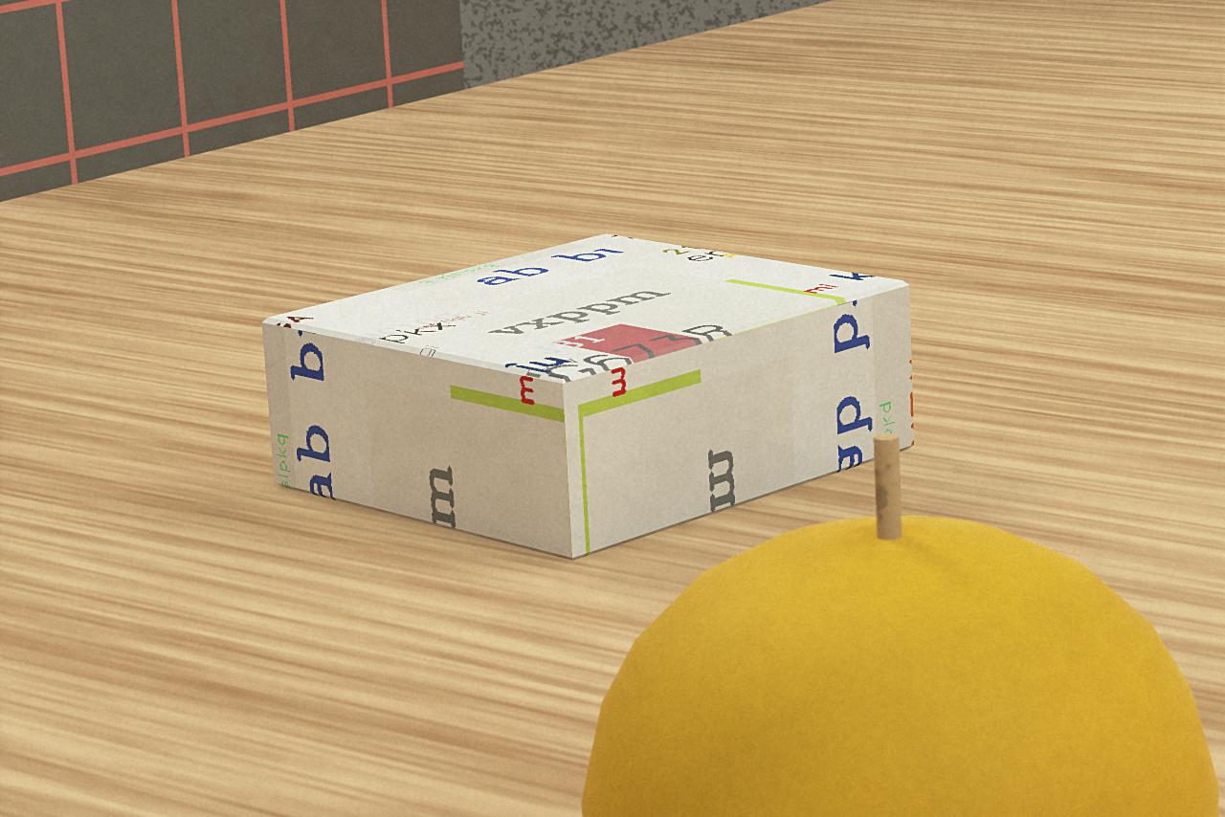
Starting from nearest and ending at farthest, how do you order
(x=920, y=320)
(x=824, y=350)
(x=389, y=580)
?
(x=389, y=580) → (x=824, y=350) → (x=920, y=320)

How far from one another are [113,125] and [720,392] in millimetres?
754

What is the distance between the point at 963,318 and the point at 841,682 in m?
0.36

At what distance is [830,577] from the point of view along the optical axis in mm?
333

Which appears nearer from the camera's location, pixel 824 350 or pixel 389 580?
pixel 389 580

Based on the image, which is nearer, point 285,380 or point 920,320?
point 285,380

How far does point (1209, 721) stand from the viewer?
454 millimetres

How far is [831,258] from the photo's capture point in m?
0.74

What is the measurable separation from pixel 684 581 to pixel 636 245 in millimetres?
112

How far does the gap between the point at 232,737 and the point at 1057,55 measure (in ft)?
1.87

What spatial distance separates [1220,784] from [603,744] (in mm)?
120

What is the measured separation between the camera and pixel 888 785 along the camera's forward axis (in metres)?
0.32

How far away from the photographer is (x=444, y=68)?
4.638 feet

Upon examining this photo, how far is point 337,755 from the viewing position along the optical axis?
0.46 meters

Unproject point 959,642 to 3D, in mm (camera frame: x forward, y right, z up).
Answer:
(324, 32, -22)

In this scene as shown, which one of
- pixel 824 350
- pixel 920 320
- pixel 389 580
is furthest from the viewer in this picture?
pixel 920 320

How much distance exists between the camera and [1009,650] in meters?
0.32

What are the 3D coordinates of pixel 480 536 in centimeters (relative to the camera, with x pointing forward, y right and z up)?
(55.2, -2.1, -2.0)

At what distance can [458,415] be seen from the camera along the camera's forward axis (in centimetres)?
54.8

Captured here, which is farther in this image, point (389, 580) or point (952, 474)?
point (952, 474)

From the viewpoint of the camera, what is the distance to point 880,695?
32.0cm

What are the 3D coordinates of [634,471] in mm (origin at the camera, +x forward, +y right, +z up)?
(543, 3, -10)

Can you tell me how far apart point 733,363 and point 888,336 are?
0.123ft
